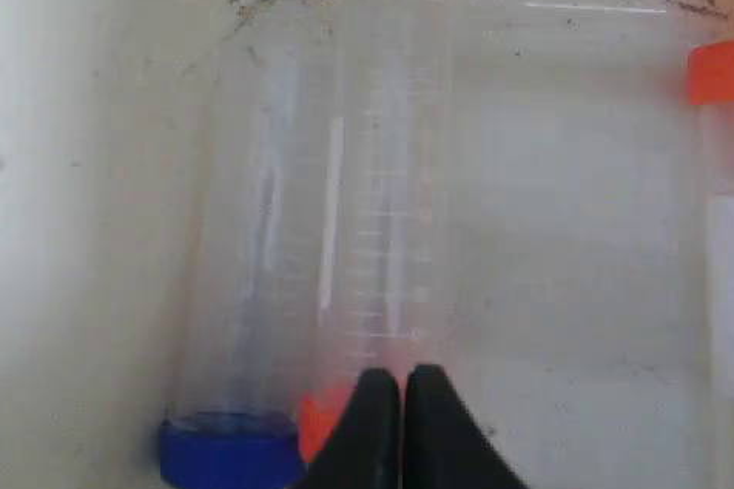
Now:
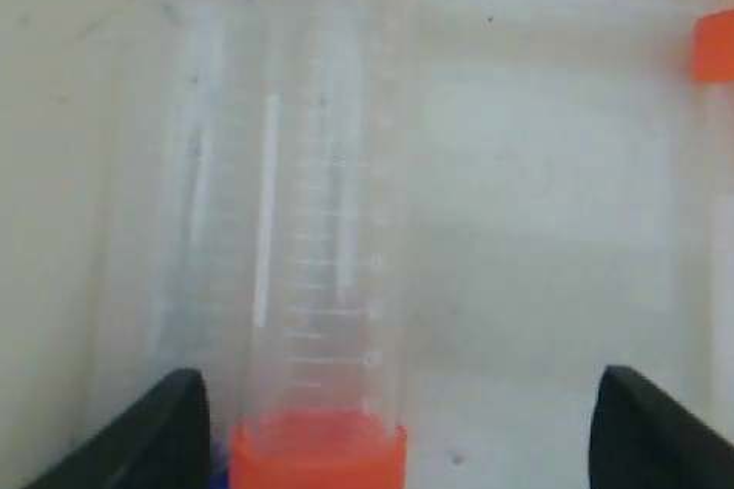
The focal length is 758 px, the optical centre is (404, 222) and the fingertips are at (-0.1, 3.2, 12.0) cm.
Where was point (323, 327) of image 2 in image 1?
[376, 309]
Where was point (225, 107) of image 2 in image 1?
[296, 131]
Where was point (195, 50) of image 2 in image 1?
[272, 85]
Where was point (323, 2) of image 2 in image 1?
[377, 43]
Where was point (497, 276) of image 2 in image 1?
[523, 271]
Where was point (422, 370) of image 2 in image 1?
[460, 353]
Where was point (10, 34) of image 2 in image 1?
[136, 71]
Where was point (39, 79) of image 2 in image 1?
[154, 107]
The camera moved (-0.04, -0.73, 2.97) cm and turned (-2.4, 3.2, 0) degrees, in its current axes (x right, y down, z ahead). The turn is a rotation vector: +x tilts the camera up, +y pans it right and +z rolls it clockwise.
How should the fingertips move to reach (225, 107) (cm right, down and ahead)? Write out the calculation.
Same point in image 1: (296, 131)
Lens distortion: small
Corrected for the turn = (296, 131) rotated by (2.4, -3.2, 0) degrees = (252, 98)
Shift in x = 252 - 225 = 27 px
Pixels from centre = 252 - 404 = -152 px
Depth = (focal length * move right - pixels from centre * move ahead) / shift = (758 * (-0.04) - (-152) * 2.97) / 27 = (-30.32 - (-451.44)) / 27 = 421.12 / 27 = 15.6 cm
Right of the camera = (x - centre x) * depth / focal length = (225 - 404) * 15.6 / 758 = -3.7 cm
Down from the camera = (y - centre y) * depth / focal length = (107 - 222) * 15.6 / 758 = -2.4 cm
Offset = (right, down, depth) - fingertips = (-3.7, -2.4, 15.6) - (-0.1, 3.2, 12.0) = (-3.6, -5.6, 3.6) cm
Between the fingers? no
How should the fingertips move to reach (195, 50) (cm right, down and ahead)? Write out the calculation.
Same point in image 1: (272, 85)
Lens distortion: small
Corrected for the turn = (272, 85) rotated by (2.4, -3.2, 0) degrees = (227, 50)
Shift in x = 227 - 195 = 32 px
Pixels from centre = 227 - 404 = -177 px
Depth = (focal length * move right - pixels from centre * move ahead) / shift = (758 * (-0.04) - (-177) * 2.97) / 32 = (-30.32 - (-525.69)) / 32 = 495.37 / 32 = 15.5 cm
Right of the camera = (x - centre x) * depth / focal length = (195 - 404) * 15.5 / 758 = -4.3 cm
Down from the camera = (y - centre y) * depth / focal length = (50 - 222) * 15.5 / 758 = -3.5 cm
Offset = (right, down, depth) - fingertips = (-4.3, -3.5, 15.5) - (-0.1, 3.2, 12.0) = (-4.2, -6.7, 3.5) cm
Between the fingers? no
